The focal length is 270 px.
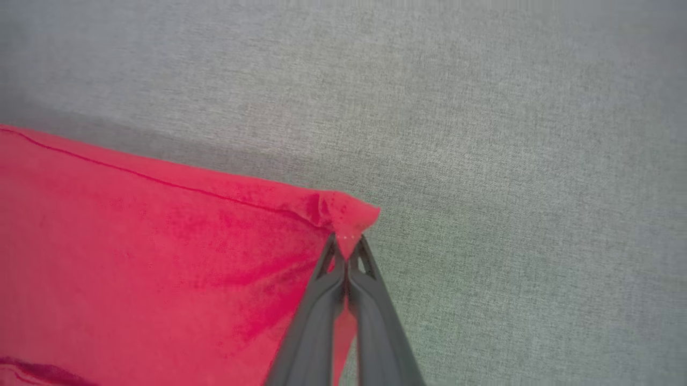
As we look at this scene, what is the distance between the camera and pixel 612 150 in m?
0.162

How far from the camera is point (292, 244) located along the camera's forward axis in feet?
0.483

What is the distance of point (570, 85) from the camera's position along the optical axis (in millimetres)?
172

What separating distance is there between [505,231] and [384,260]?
0.073m

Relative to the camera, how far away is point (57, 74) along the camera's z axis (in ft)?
0.616

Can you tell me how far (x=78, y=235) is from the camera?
0.156m

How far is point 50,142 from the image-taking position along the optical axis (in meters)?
0.164

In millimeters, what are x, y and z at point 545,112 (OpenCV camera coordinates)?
(131, -50, 168)

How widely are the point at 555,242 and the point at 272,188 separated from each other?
16.7 centimetres

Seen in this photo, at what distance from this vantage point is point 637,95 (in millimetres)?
170

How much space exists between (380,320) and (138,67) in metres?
0.229

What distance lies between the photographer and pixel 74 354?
0.477 feet

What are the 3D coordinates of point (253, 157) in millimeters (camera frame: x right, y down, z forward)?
(-56, -20, 165)

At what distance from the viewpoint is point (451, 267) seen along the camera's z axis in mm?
152

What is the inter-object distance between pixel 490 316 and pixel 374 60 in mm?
173

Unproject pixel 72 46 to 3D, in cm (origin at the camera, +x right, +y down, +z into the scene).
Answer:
(-20.8, -11.1, 19.3)

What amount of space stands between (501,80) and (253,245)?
0.187 m

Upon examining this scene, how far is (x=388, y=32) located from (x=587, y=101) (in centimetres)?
14.0
